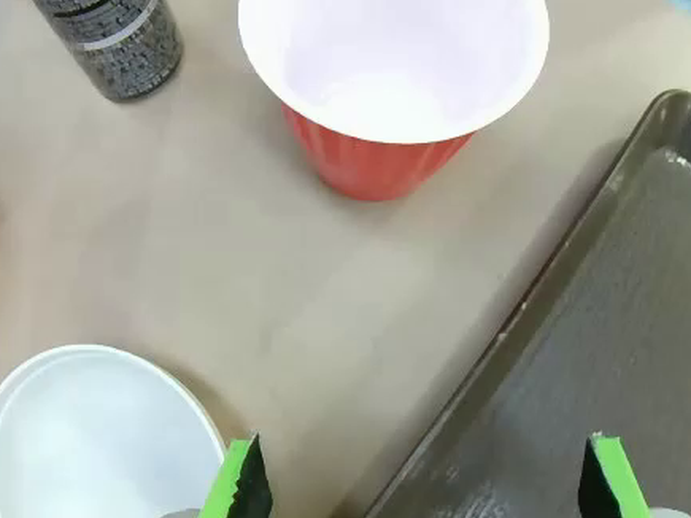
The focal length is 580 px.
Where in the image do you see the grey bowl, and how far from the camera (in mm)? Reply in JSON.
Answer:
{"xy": [81, 461], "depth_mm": 231}

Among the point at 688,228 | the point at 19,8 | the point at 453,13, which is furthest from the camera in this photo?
the point at 19,8

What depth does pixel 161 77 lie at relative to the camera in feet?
0.866

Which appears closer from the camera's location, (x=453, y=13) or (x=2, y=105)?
(x=453, y=13)

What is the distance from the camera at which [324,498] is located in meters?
0.233

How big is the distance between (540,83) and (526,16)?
11.5cm

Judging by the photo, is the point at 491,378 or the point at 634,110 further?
the point at 634,110

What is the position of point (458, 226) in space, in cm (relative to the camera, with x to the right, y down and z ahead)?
(5.1, -1.5, 25.8)

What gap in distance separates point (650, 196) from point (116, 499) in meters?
0.295

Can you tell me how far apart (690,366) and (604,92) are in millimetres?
148

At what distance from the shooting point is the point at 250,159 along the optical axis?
26.5 centimetres

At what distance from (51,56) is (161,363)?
182mm

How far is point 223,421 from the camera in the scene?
0.239 m

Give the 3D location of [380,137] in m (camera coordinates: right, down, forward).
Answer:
(0.009, -0.034, 0.156)

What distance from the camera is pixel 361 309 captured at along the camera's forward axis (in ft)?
0.822

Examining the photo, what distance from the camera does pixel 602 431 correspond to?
0.770ft

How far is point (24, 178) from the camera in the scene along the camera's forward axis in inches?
10.38

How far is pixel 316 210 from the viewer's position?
0.260 meters
